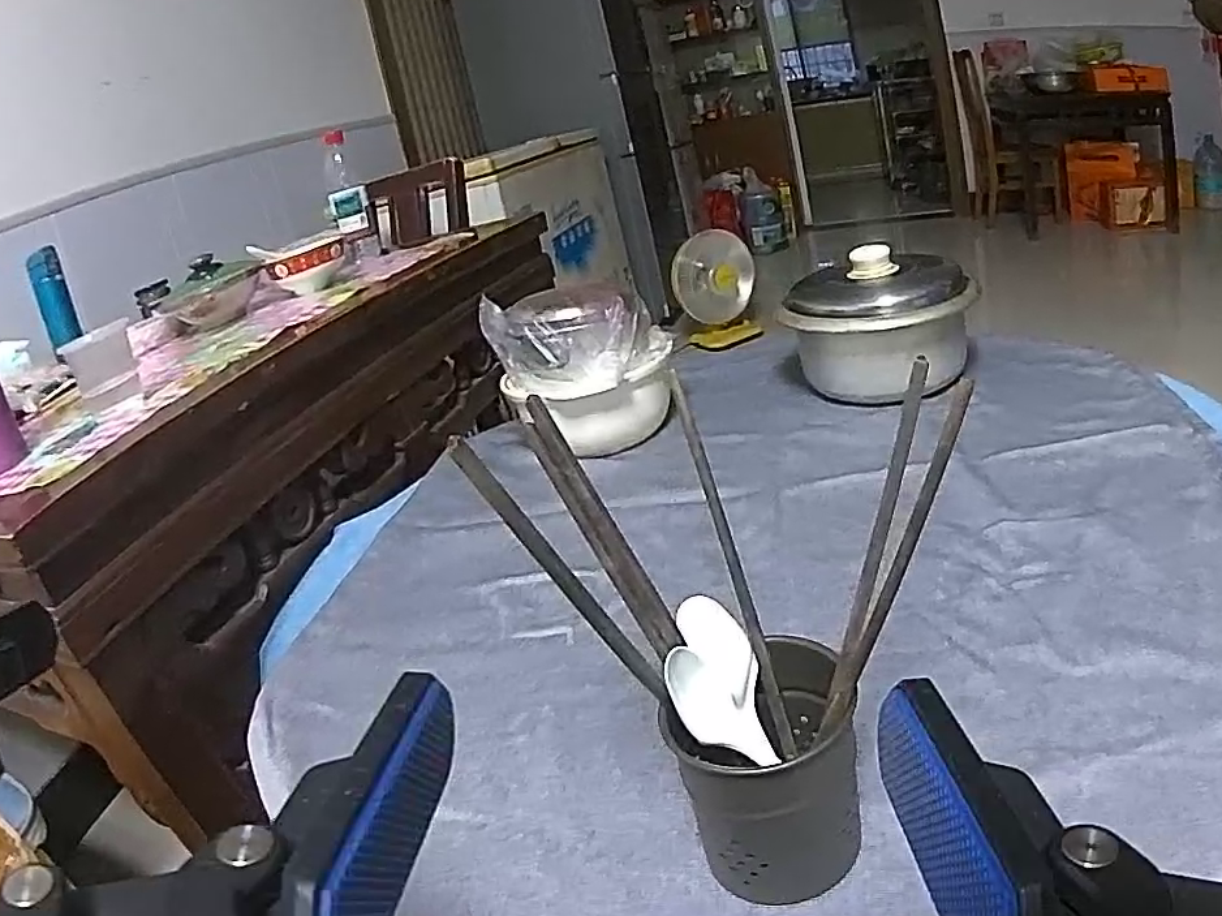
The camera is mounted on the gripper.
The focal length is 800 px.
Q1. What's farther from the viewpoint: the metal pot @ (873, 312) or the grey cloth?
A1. the metal pot

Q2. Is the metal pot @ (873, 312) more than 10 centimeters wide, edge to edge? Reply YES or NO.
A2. YES

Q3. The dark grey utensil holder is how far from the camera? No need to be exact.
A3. 30 centimeters

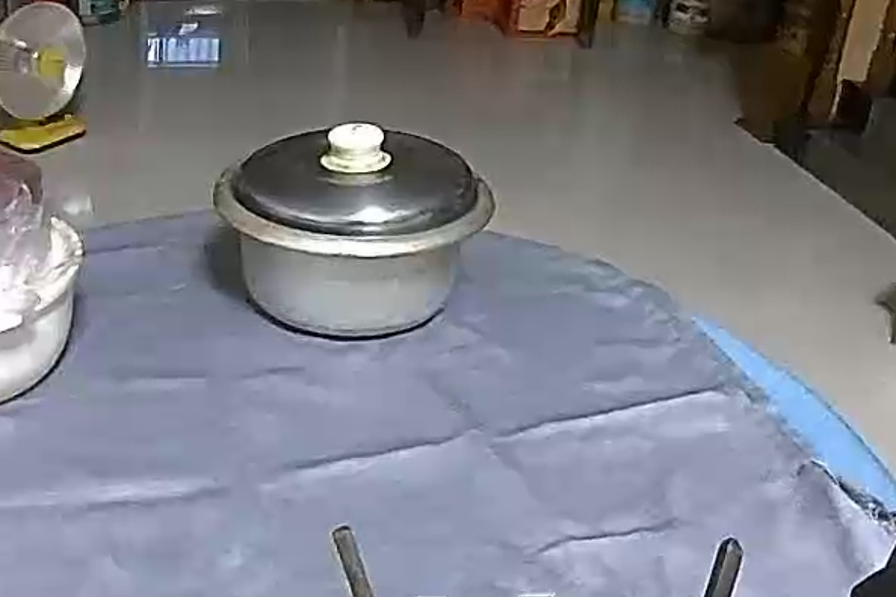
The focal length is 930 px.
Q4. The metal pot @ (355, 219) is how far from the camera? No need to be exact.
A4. 66 centimeters

